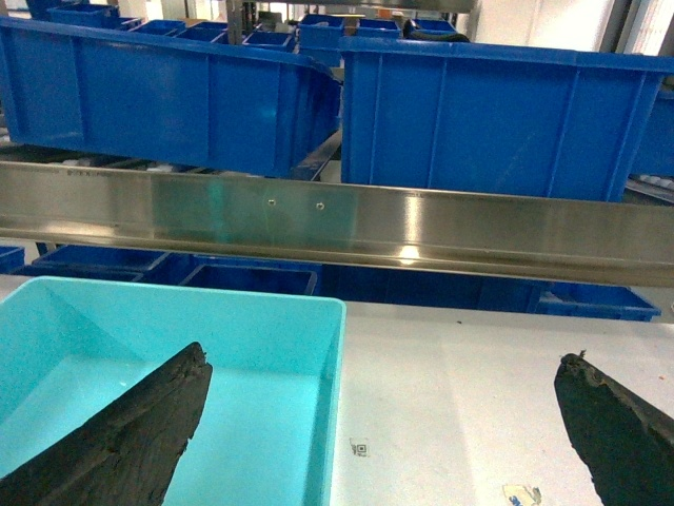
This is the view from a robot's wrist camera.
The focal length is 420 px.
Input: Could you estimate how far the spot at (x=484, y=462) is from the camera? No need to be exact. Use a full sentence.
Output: The depth of the spot at (x=484, y=462) is 380 millimetres.
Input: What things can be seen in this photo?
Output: There is a teal bin, a white surface with a small printed mark, several blue bins, a metal rack and two dark gripper fingers.
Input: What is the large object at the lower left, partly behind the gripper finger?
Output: An open teal bin
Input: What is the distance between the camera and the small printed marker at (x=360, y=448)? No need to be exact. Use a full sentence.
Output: The small printed marker at (x=360, y=448) appears at a camera distance of 384 millimetres.
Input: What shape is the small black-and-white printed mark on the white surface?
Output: The small printed mark is square.
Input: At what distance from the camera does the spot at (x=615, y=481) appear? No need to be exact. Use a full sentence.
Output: By my estimate, the spot at (x=615, y=481) is 80 millimetres from the camera.
